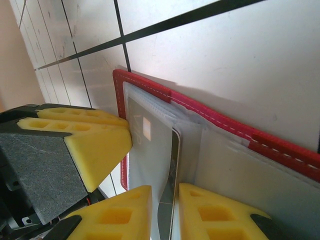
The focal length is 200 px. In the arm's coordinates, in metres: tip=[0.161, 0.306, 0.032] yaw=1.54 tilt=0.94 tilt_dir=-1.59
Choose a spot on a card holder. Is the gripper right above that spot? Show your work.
Card holder: at (210, 113)
Where the gripper would land: (169, 191)
Error right in the picture: about 0.009 m
Error up in the picture: about 0.040 m
Picture right, in the arm's axes = (cos(yaw), sin(yaw)) = (cos(1.54), sin(1.54)) = (0.031, 1.000)
Picture up, in the arm's axes = (-sin(yaw), cos(yaw)) = (-1.000, 0.031)
Move = error right * picture right + error up * picture up = 0.009 * (0.031, 1.000) + 0.040 * (-1.000, 0.031) = (-0.040, 0.010) m
Goal = tip + move = (0.161, 0.306) + (-0.040, 0.010) = (0.121, 0.316) m
Distance to move = sqrt((-0.040)^2 + 0.010^2) = 0.041 m
Lined up (within 0.02 m)? 0.041 >= 0.02, so no
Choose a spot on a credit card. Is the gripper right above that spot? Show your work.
Credit card: at (152, 159)
Where the gripper would land: (169, 191)
Error right in the picture: about -0.018 m
Error up in the picture: about 0.006 m
Picture right, in the arm's axes = (cos(yaw), sin(yaw)) = (cos(1.54), sin(1.54)) = (0.031, 1.000)
Picture up, in the arm's axes = (-sin(yaw), cos(yaw)) = (-1.000, 0.031)
Move = error right * picture right + error up * picture up = -0.018 * (0.031, 1.000) + 0.006 * (-1.000, 0.031) = (-0.007, -0.018) m
Goal = tip + move = (0.161, 0.306) + (-0.007, -0.018) = (0.154, 0.288) m
Distance to move = sqrt((-0.007)^2 + (-0.018)^2) = 0.019 m
Lined up (within 0.02 m)? 0.019 < 0.02, so yes
